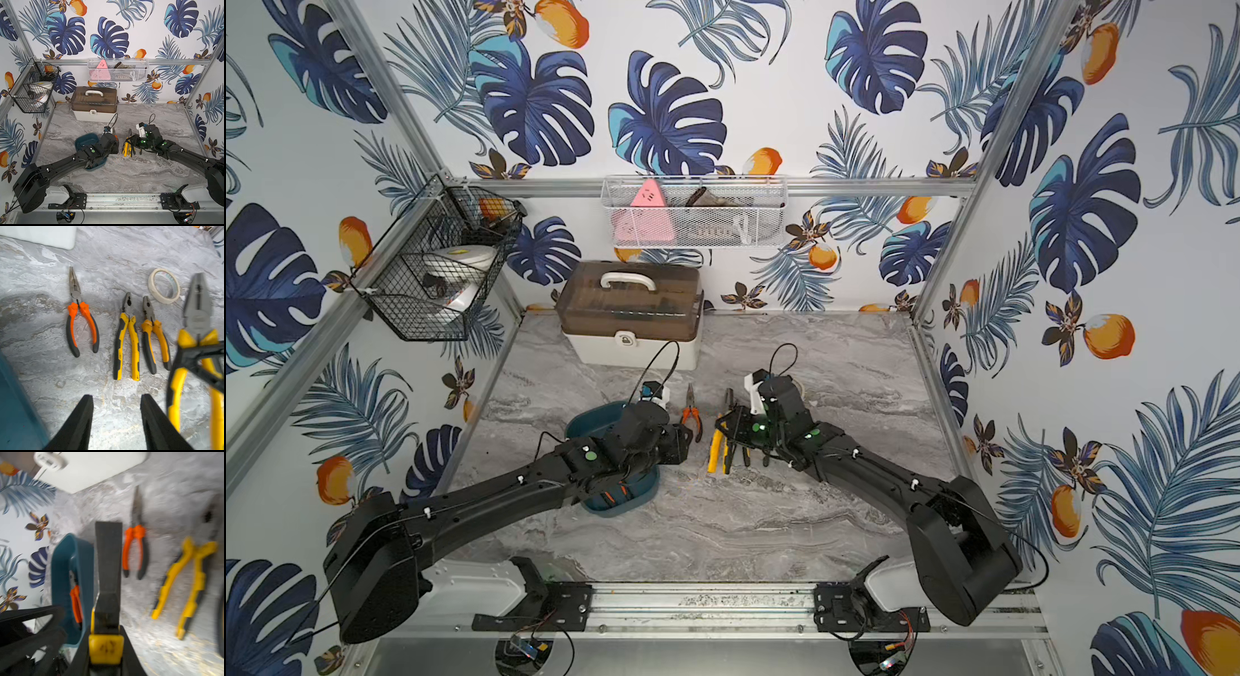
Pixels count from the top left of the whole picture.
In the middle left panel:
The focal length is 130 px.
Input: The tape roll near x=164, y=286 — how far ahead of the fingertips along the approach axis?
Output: Around 30.7 centimeters.
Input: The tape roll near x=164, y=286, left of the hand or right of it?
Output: Right.
